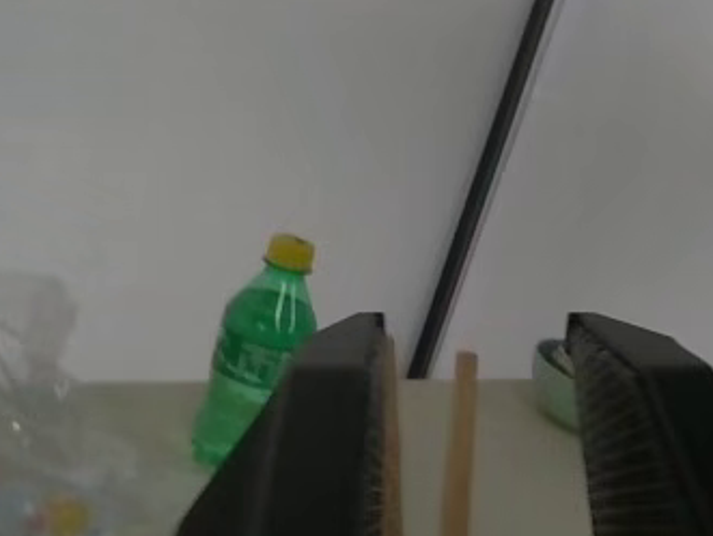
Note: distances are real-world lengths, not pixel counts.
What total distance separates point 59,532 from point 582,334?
14.57 inches

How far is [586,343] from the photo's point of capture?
9.0cm

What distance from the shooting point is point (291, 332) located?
0.534 metres

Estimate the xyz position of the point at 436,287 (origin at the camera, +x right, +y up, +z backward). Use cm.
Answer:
(9.8, -2.5, -104.5)

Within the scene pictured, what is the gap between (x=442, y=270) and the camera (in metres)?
1.039

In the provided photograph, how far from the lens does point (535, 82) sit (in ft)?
3.249

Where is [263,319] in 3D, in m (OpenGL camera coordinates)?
(-0.057, -0.032, -0.530)

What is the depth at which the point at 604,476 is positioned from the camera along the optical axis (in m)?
0.081

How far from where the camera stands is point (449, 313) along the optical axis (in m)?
1.052

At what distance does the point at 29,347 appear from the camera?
487 mm

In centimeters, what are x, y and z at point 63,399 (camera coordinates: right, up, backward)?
(-16.2, -7.3, -48.1)

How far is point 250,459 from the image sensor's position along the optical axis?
7.0cm

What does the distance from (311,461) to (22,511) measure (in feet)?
1.241

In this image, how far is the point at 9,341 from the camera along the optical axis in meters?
0.481
